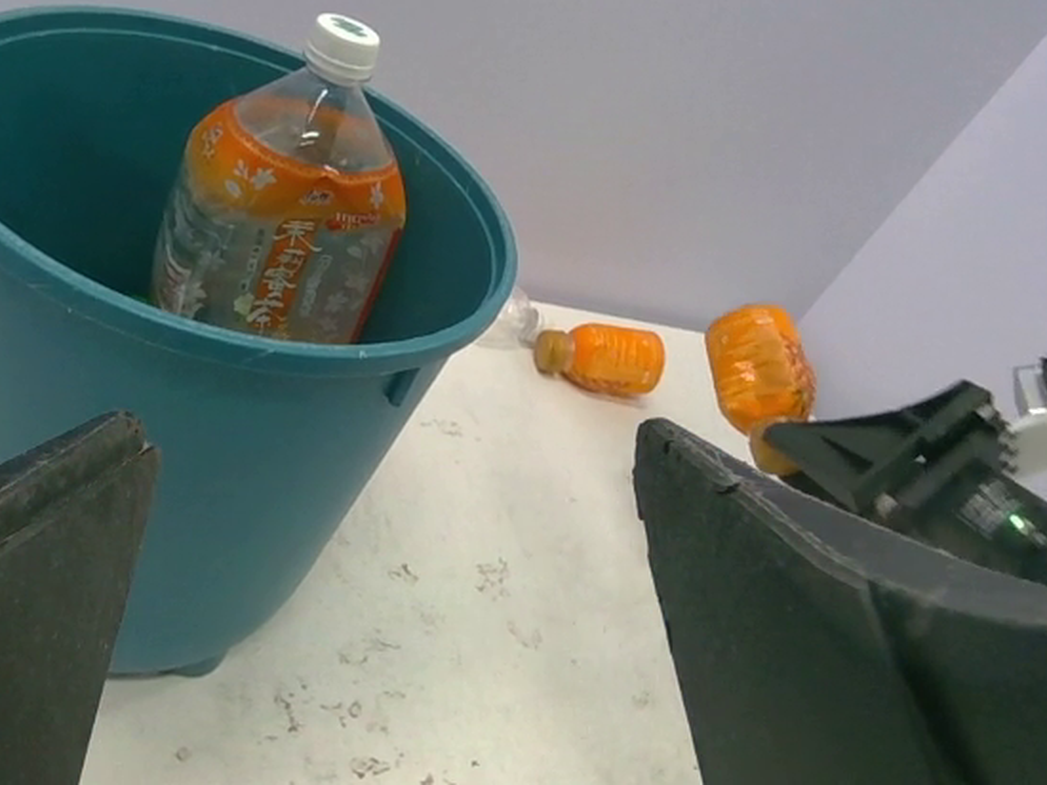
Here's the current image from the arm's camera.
Is the orange-labelled bottle at pixel (754, 345) more than 120 mm wide?
(a) Yes (b) No
=> b
is the orange bottle at pixel (608, 357) less than 30 mm across
(a) Yes (b) No
=> b
Pick the teal bin at pixel (59, 94) as your reference: is the orange bottle at pixel (608, 357) to the left or to the right in the frame?
(a) right (b) left
=> a
To reach the teal bin at pixel (59, 94), which is stationary, would the orange bottle at pixel (608, 357) move closer to the camera or farther from the camera?
(a) closer (b) farther
=> a
The orange-labelled bottle at pixel (754, 345) stays where it is. Does the teal bin at pixel (59, 94) need to be moved left or right to reach it?
(a) right (b) left
=> a
To get to the teal bin at pixel (59, 94), which way along the depth axis does the orange-labelled bottle at pixel (754, 345) move, closer to the camera or farther from it?
(a) closer (b) farther
=> a
